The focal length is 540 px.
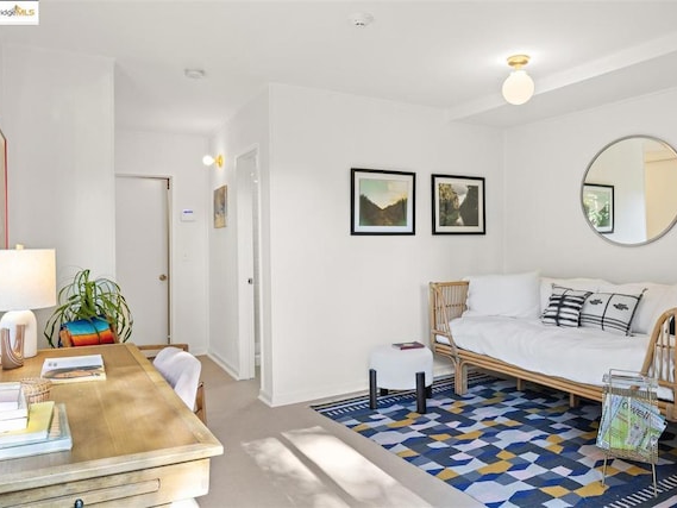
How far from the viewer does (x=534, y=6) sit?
282 cm

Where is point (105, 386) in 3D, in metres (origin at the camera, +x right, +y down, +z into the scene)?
(-0.82, 0.47, 1.91)

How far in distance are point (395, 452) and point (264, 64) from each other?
2651 mm

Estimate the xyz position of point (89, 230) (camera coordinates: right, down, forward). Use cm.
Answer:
(-160, -15, 350)

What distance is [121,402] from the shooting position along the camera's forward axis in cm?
169

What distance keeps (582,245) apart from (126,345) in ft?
12.4

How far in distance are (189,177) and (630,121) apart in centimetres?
433

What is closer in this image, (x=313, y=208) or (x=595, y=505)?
(x=595, y=505)

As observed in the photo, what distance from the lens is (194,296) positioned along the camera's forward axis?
237 inches

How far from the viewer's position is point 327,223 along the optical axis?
4357 millimetres

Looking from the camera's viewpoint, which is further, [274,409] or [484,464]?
[274,409]

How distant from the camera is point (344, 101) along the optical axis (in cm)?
441

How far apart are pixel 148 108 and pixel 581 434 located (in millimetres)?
4309

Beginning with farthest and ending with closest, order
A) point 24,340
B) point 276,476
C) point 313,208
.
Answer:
point 313,208, point 276,476, point 24,340

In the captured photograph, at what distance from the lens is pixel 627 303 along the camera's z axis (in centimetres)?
378

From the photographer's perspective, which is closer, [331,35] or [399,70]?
[331,35]

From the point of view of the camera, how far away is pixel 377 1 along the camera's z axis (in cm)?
275

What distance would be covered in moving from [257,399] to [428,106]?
9.60 feet

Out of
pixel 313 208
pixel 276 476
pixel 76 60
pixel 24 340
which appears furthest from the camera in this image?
pixel 313 208

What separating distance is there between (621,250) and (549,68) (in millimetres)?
1613

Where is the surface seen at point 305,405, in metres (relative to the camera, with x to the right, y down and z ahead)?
(-0.25, 1.16, 4.12)

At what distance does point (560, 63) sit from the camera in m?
3.68

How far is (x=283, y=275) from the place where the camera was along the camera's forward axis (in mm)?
4173
